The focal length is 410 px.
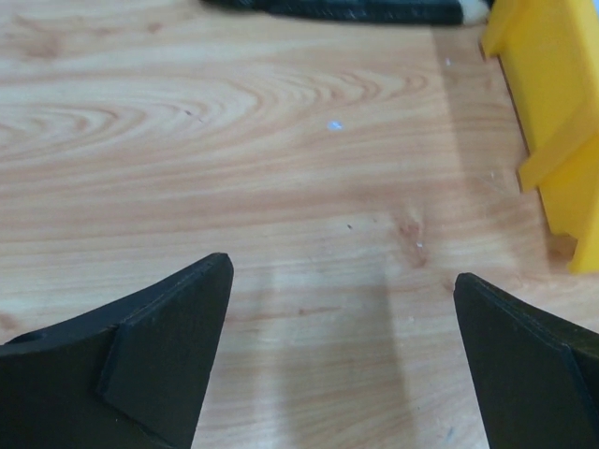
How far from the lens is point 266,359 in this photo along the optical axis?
0.641 ft

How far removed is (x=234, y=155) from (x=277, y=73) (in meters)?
0.059

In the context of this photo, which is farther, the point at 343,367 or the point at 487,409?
the point at 343,367

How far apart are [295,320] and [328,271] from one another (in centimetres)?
2.9

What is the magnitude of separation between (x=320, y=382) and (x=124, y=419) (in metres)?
0.116

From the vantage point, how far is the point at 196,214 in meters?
0.223

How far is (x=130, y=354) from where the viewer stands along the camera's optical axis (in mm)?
91

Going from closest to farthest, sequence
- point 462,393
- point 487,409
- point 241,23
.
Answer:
1. point 487,409
2. point 462,393
3. point 241,23

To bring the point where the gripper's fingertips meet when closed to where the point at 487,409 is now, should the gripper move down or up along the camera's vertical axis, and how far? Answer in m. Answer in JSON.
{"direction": "down", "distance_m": 0.033}

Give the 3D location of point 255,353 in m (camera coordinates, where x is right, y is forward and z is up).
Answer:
(-0.021, 0.197, -0.062)

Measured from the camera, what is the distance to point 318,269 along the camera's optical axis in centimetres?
20.7

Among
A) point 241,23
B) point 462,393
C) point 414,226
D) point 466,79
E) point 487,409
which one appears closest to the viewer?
point 487,409

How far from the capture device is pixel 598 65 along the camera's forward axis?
0.144 metres

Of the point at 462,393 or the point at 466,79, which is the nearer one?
the point at 462,393

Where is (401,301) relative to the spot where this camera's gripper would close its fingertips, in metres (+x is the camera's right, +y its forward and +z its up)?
(0.037, 0.049, -0.018)

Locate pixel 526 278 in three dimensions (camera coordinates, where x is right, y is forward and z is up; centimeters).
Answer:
(11.6, 19.4, -2.7)

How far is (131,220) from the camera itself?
0.225 meters

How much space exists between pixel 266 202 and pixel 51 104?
0.479 feet

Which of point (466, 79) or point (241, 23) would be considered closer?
point (466, 79)

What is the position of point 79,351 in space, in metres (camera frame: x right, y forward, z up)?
(-0.039, 0.076, -0.023)

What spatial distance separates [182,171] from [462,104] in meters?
0.165

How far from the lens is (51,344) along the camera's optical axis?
0.255 ft

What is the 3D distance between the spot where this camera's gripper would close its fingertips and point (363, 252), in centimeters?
6.2

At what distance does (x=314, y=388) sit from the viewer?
0.189m

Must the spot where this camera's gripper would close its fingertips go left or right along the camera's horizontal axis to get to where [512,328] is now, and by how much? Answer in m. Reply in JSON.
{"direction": "right", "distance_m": 0.038}

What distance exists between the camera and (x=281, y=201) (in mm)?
221

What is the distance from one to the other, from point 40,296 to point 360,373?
16.6 cm
